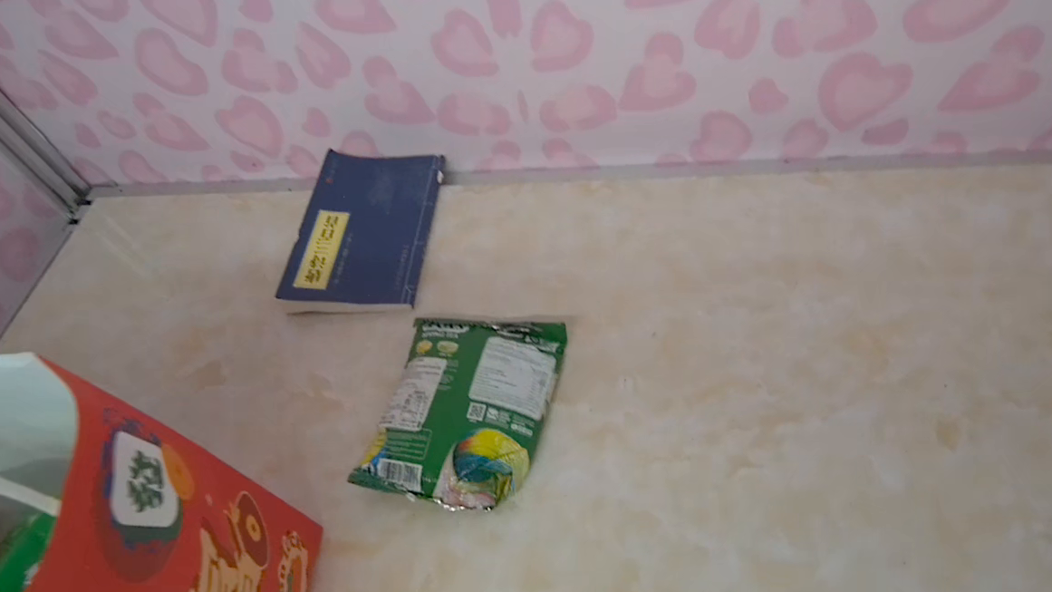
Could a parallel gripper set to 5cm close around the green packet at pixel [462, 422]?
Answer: no
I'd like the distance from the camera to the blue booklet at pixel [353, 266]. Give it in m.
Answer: approx. 0.579m
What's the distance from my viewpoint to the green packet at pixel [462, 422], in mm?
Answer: approx. 445mm
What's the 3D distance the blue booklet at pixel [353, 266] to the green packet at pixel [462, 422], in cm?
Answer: approx. 21.2cm
